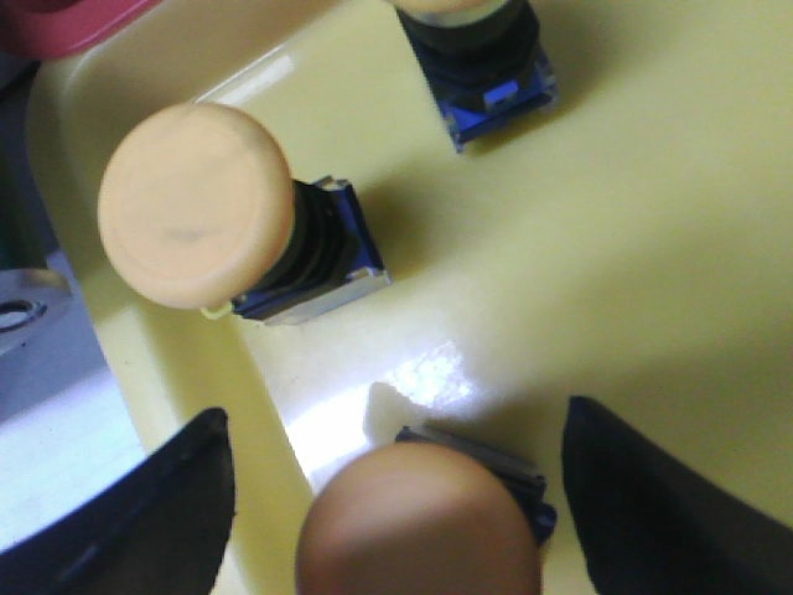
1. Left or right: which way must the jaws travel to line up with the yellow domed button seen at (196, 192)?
To reach the yellow domed button seen at (196, 192), the hand has to go left.
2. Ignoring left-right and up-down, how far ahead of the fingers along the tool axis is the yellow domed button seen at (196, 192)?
Moving straight along its axis, the tool tip reaches the level of the yellow domed button seen at (196, 192) after 11 millimetres.
